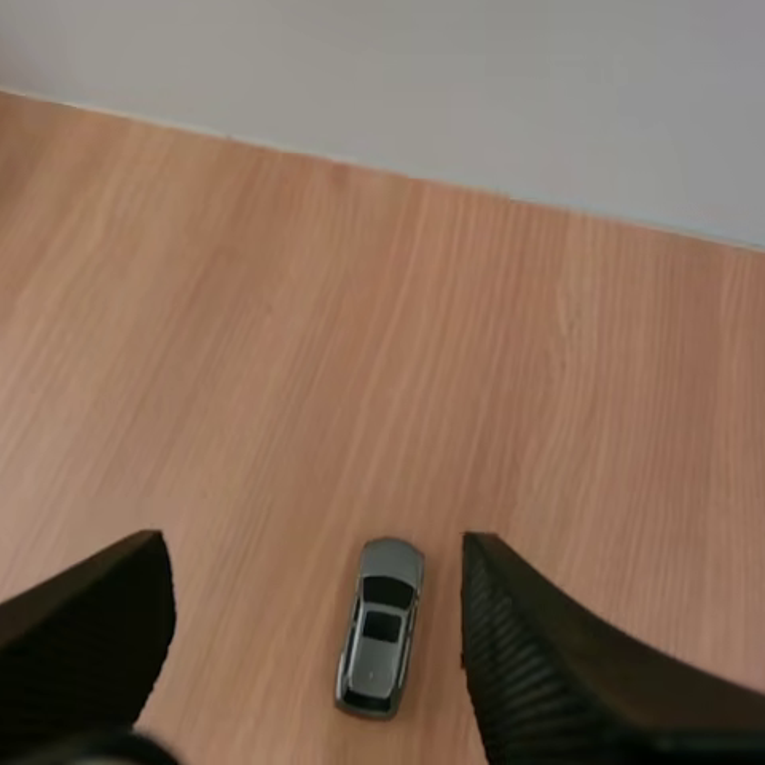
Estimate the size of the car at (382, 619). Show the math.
Physical size ≈ 6.6 cm
Opposite edges: (363, 716), (398, 539)
Size in the image = √((398 − 363)² + (716 − 539)²) = 180 px
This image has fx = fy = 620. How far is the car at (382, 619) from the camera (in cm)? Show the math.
Depth = focal length × physical size ÷ size in the image = 620 × 6.6 ÷ 180 = 22.7 cm
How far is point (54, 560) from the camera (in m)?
0.263
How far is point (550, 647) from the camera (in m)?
0.076
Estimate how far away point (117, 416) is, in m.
0.290
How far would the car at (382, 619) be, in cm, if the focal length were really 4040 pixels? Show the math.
Depth = focal length × physical size ÷ size in the image = 4040 × 6.6 ÷ 180 = 148.1 cm
